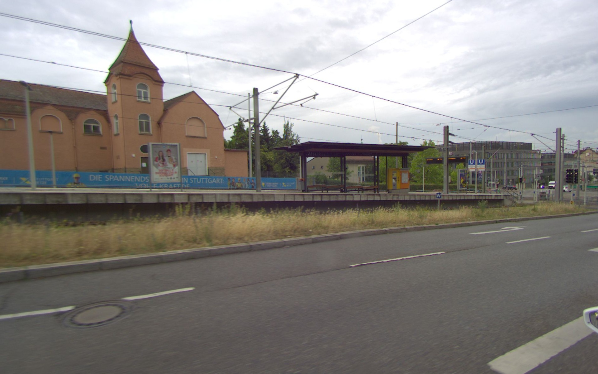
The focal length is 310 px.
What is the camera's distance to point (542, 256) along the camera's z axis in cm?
699

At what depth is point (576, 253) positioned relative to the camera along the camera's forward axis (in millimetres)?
7238

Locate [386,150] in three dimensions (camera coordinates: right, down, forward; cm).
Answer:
(646, -284, 2337)

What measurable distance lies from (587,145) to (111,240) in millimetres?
57543

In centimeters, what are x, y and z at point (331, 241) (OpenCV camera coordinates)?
(84, 139, 847)

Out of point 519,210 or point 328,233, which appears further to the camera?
point 519,210

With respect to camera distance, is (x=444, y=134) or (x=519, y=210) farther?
(x=444, y=134)

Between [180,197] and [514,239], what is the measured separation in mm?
12190

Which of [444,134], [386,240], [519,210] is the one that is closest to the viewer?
[386,240]

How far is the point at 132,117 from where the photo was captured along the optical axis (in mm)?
36799

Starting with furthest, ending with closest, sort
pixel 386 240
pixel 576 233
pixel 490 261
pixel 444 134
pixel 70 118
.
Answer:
pixel 70 118 → pixel 444 134 → pixel 576 233 → pixel 386 240 → pixel 490 261

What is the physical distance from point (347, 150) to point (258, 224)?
45.6 ft

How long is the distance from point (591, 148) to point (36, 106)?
75734mm

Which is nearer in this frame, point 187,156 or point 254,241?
point 254,241

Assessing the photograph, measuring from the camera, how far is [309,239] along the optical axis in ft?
28.1

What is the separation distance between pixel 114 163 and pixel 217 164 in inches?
509

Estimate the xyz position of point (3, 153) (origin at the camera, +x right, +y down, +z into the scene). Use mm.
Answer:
(-30477, -3557, 31363)

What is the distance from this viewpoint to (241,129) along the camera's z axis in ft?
212

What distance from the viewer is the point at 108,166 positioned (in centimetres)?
3873

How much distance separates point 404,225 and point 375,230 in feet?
4.86

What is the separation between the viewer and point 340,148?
19903 millimetres

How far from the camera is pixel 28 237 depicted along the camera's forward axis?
18.6 feet

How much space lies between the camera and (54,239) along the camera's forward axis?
587cm
